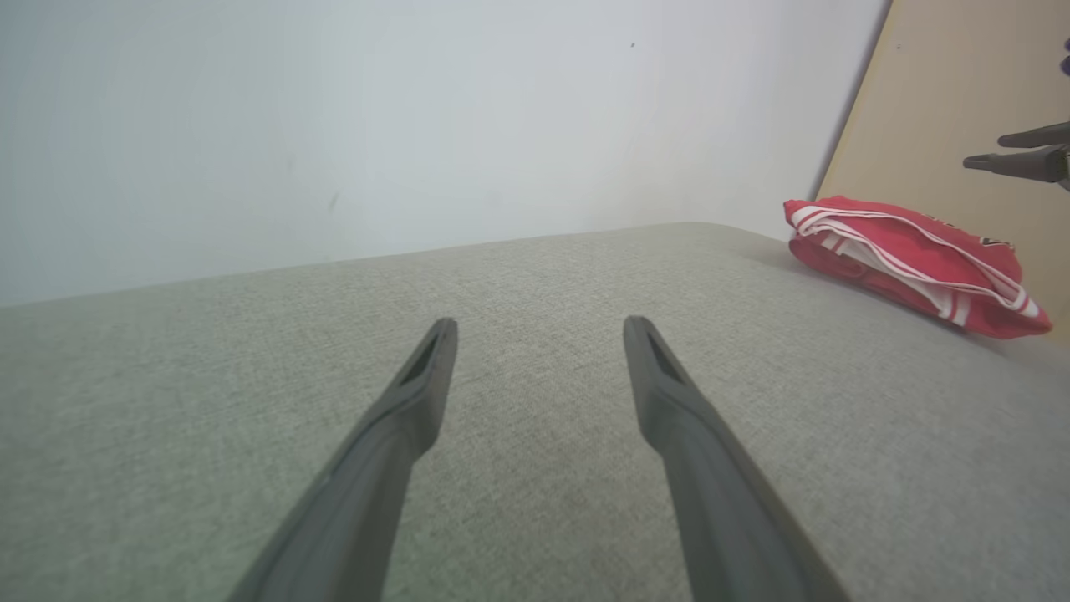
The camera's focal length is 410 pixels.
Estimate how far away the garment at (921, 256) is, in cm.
27.6
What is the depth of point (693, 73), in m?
0.622
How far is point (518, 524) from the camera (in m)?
0.101
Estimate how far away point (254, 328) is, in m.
0.157
